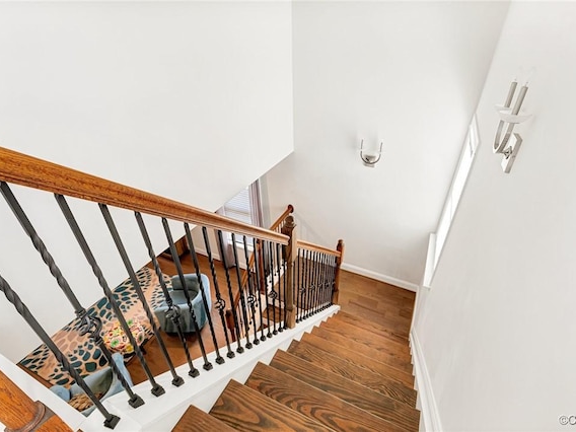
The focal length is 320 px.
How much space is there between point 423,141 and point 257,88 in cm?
187

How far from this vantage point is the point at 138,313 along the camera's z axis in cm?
419

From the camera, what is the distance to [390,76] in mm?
3308

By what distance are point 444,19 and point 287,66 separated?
1.61 m

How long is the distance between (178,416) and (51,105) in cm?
150

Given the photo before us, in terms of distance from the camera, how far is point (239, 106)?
115 inches

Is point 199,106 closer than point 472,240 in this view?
No

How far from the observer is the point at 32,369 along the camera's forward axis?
346 centimetres

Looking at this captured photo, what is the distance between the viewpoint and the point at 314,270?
3.26m

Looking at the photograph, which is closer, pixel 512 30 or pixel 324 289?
pixel 512 30

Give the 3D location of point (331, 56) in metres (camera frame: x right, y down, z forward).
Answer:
(0.47, -1.73, 3.47)

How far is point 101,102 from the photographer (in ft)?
5.74

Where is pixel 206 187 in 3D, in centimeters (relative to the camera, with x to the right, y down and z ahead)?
(-69, -24, 274)

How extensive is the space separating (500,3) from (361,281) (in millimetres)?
3591

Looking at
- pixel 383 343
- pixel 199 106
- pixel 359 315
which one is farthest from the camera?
pixel 359 315

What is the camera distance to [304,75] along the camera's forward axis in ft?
12.2

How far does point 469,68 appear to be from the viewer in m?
2.95

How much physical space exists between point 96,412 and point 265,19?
3.15 meters

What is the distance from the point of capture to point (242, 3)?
8.66 feet

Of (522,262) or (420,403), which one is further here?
(420,403)

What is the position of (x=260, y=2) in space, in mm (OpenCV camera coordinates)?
(-244, -1888, 2855)

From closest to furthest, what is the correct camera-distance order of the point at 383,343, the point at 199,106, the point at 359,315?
the point at 199,106
the point at 383,343
the point at 359,315

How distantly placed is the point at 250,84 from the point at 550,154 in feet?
8.46
